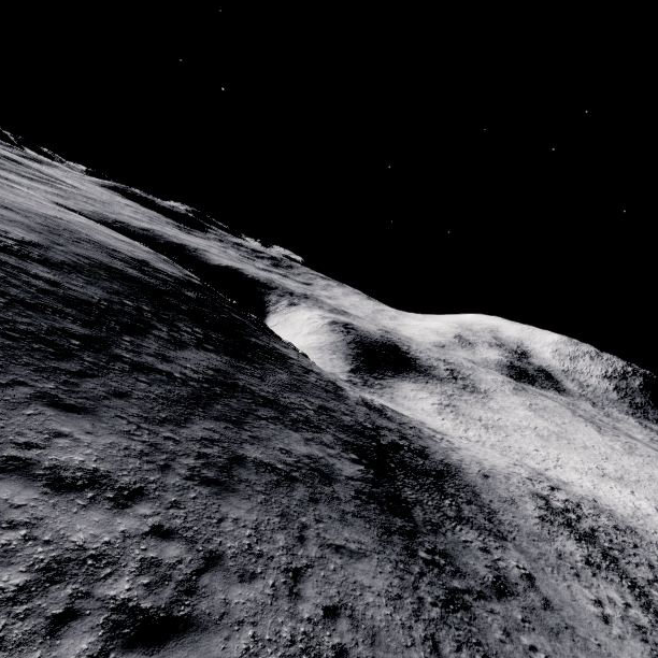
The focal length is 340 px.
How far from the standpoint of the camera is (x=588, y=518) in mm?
30361

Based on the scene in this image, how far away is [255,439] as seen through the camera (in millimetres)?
13190

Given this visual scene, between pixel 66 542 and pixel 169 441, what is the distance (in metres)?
4.21

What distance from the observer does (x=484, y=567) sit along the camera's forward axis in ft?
49.5

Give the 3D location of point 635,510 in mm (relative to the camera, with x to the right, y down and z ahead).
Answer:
(37343, 22104, 42739)

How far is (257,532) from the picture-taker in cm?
870

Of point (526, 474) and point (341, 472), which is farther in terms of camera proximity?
point (526, 474)

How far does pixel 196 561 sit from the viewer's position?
6869 millimetres

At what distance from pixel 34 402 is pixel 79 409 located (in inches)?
37.3

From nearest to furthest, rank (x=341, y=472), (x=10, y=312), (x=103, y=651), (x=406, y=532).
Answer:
(x=103, y=651) < (x=10, y=312) < (x=406, y=532) < (x=341, y=472)

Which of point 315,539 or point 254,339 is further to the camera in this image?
point 254,339

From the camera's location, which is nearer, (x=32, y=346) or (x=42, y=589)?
(x=42, y=589)

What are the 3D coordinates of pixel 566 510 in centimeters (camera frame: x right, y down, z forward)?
(2019, 1548, 2985)

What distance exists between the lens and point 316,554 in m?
9.34

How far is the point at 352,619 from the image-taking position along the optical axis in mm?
7953

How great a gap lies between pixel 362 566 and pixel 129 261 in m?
23.7

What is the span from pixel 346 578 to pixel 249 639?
3.76 metres

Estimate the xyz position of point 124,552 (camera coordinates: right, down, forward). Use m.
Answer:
(-3.66, 3.99, 6.15)

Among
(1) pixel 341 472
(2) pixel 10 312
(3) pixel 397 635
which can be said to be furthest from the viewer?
(1) pixel 341 472

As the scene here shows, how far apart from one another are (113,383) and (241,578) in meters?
7.07

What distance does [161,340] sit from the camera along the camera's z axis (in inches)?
634

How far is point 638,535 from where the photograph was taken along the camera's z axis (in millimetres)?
32019

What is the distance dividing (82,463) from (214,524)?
3186 mm
